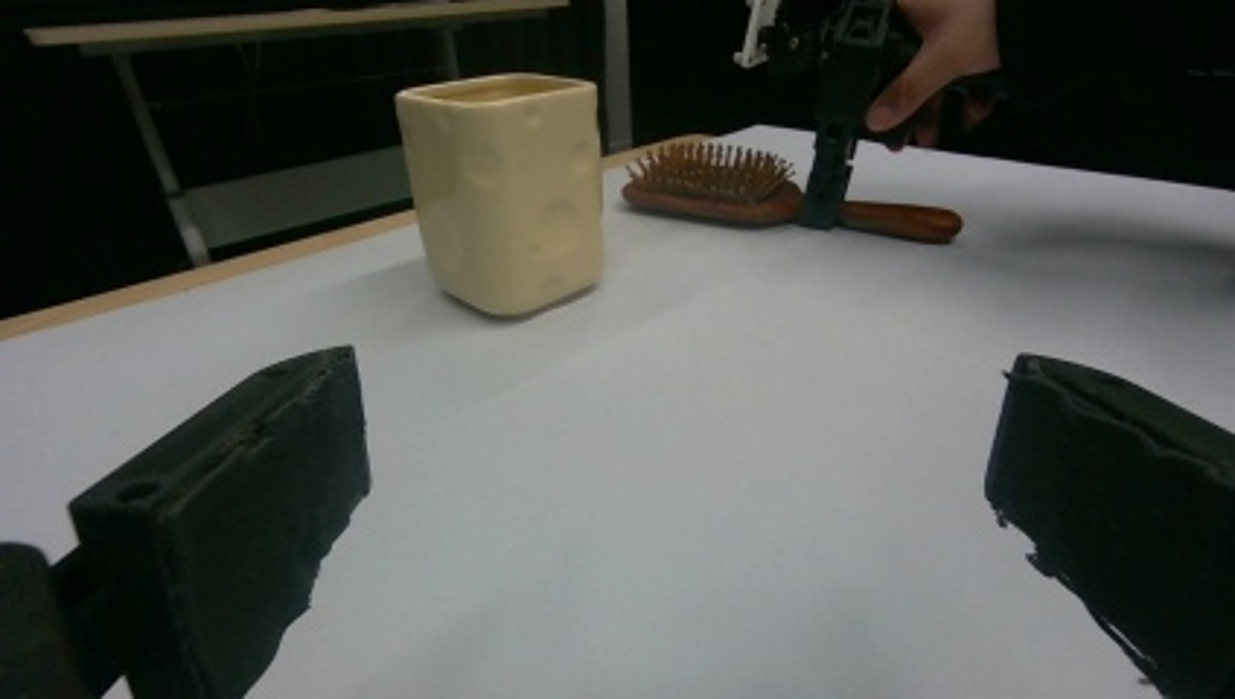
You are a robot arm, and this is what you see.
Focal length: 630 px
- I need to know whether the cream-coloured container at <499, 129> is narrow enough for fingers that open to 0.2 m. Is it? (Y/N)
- Y
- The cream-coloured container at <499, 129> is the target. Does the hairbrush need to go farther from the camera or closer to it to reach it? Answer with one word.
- closer
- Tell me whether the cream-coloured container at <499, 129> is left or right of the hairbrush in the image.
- left
